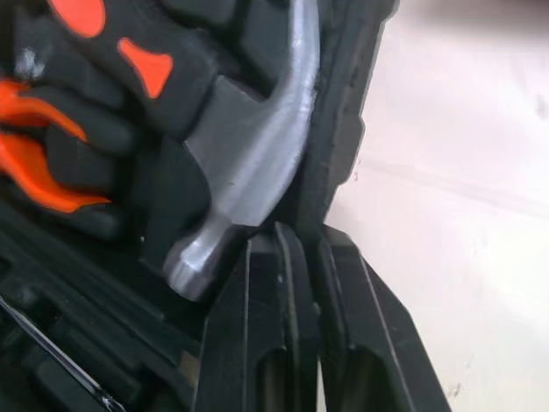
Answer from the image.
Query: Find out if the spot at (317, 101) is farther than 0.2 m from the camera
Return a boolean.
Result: false
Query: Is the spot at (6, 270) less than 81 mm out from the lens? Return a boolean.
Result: false
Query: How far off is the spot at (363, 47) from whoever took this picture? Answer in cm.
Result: about 8.0 cm
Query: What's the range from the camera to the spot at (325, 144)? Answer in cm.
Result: about 8.3 cm
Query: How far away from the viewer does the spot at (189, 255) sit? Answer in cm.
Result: about 9.7 cm
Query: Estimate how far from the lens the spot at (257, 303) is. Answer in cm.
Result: about 6.5 cm
